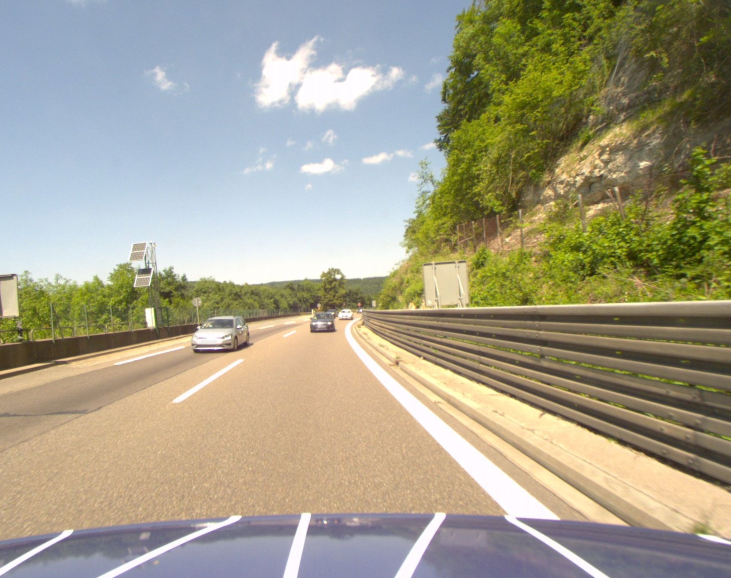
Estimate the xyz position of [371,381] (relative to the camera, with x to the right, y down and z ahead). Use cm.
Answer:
(6, 212, 911)

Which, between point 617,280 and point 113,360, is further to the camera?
point 113,360

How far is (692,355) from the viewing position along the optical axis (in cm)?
327

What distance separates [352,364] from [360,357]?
53.2 inches

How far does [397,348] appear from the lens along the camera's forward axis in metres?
15.2

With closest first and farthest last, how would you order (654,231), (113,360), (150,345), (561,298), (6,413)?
(6,413) < (654,231) < (561,298) < (113,360) < (150,345)

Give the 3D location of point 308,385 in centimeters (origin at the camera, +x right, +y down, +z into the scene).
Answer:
(-133, 217, 866)

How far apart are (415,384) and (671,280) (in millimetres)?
5107

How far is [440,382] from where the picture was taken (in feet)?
27.2

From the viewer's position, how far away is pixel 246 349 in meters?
17.1

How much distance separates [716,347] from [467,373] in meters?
5.05

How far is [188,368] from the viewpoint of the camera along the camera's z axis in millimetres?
11423

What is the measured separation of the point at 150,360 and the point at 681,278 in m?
14.7

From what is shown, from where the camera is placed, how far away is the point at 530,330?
218 inches

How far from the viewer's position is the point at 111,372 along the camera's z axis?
10.6m

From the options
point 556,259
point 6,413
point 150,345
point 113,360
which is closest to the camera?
point 6,413

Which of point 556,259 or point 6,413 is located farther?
point 556,259

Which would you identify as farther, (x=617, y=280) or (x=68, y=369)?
(x=68, y=369)

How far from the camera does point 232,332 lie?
50.8 ft

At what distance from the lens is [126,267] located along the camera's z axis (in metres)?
35.8

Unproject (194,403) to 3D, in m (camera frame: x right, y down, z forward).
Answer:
(-3.25, 2.15, 6.95)

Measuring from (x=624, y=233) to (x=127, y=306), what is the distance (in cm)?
3165

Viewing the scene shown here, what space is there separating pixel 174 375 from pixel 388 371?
19.3 feet
